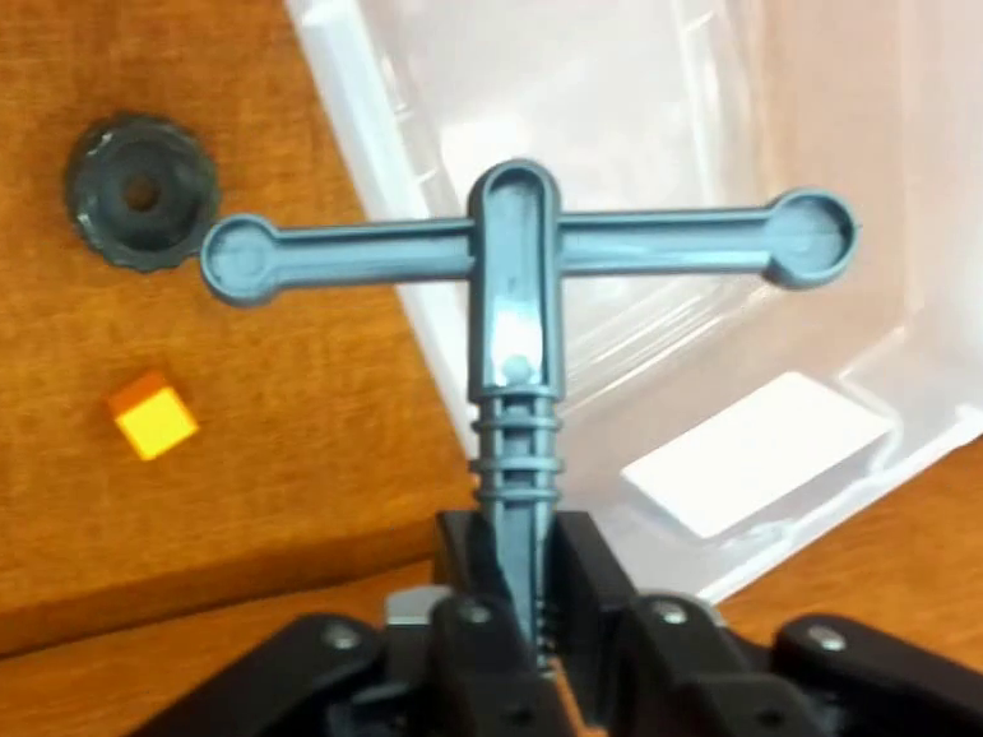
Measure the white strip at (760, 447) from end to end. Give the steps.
True size ≈ 11.4 cm
Edges: (662, 506), (846, 397)
Size in pixels = sqrt((846 - 662)^2 + (506 - 397)^2) = 214 px
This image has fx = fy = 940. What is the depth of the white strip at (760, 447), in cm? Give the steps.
Distance from the camera = focal length * true size / size in pixels = 940 * 11.4 / 214 = 50.1 cm
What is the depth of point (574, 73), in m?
0.432
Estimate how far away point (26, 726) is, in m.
0.413
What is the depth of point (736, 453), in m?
0.474
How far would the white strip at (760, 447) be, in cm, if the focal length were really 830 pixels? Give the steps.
Distance from the camera = focal length * true size / size in pixels = 830 * 11.4 / 214 = 44.2 cm
